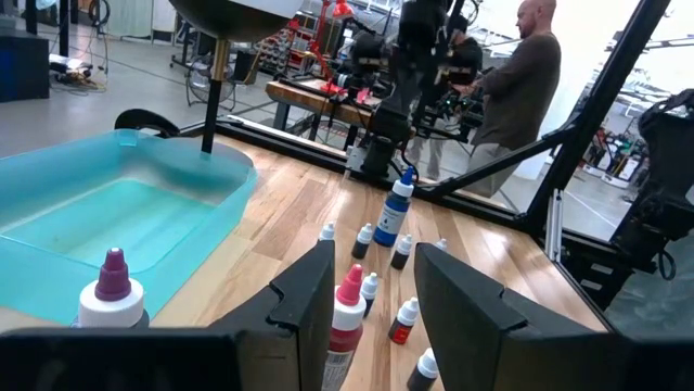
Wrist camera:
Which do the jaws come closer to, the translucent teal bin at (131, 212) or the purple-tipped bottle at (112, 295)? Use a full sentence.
Of the purple-tipped bottle at (112, 295) and the translucent teal bin, the fingertips are closer to the purple-tipped bottle.
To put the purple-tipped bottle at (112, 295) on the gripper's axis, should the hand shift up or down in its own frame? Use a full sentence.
To aim directly at the purple-tipped bottle at (112, 295), the end effector must shift, in its own frame, down.
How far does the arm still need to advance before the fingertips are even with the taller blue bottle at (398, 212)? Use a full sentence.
The fingertips would draw even with the taller blue bottle at (398, 212) after a forward move of 36.8 centimetres.
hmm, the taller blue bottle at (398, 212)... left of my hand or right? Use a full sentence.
Aligning the TCP with the taller blue bottle at (398, 212) requires a shift to the right.
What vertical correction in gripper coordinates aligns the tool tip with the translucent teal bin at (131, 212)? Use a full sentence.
The TCP, moving up or down in gripper coordinates to center on the translucent teal bin at (131, 212), needs to go 10.3 centimetres down.
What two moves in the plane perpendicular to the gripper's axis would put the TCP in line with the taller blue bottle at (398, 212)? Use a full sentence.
To center the taller blue bottle at (398, 212) on the tool axis, the gripper moves 5.8 centimetres right and 13.4 centimetres down.
